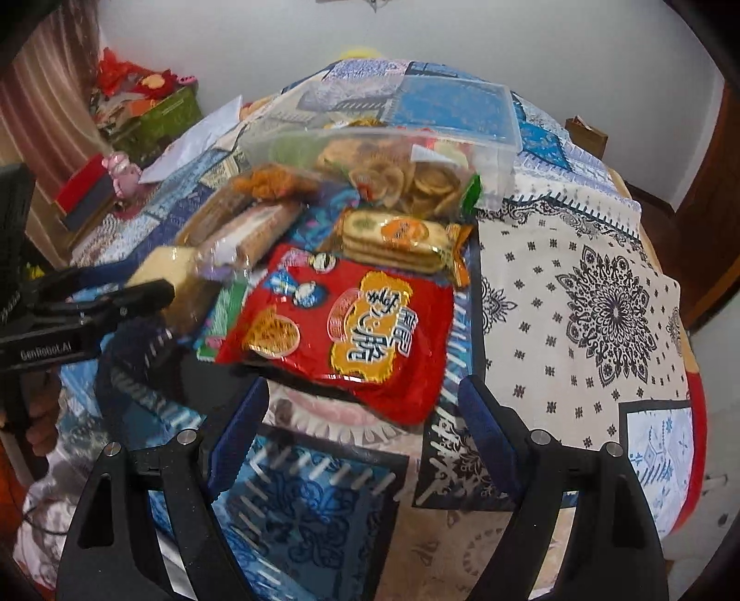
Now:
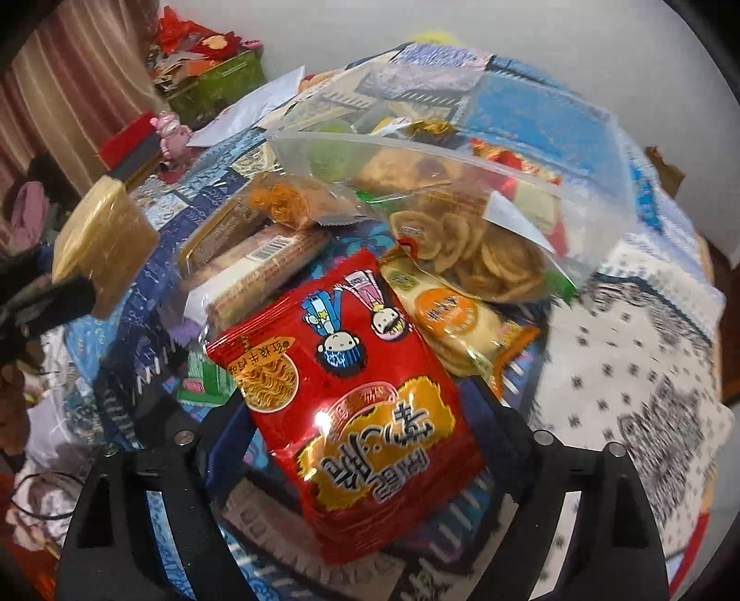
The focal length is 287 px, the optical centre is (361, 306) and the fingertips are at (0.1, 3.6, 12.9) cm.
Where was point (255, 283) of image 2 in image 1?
[264, 232]
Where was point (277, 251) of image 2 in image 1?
[272, 213]
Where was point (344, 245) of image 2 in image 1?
[313, 213]
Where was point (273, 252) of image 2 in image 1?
[268, 214]
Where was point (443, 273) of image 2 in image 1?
[392, 207]
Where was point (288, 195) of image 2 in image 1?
[268, 174]
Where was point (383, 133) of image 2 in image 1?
[330, 129]
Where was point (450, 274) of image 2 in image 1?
[397, 208]
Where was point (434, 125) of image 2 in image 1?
[368, 122]
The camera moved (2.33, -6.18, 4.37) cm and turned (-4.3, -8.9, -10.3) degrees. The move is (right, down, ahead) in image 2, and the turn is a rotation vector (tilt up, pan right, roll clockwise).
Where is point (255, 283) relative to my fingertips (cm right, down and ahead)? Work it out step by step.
Match in image 1: (264, 232)
Lens distortion: too large to triangulate
Estimated depth: about 14.4 cm
Right of the camera: about -5.6 cm
Down from the camera: about -1.2 cm
Offset = (right, down, depth) - fingertips = (-5.6, -1.2, 14.4) - (0.1, 3.6, 12.9) = (-5.7, -4.8, 1.5) cm
If I closed now, would that point be between the fingertips? no
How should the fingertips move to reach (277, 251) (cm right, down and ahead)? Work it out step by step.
Match in image 1: (272, 213)
Lens distortion: too large to triangulate
Estimated depth: about 16.1 cm
Right of the camera: about -4.9 cm
Down from the camera: about -3.2 cm
Offset = (right, down, depth) - fingertips = (-4.9, -3.2, 16.1) - (0.1, 3.6, 12.9) = (-5.0, -6.8, 3.2) cm
If I closed now, would that point be between the fingertips? no
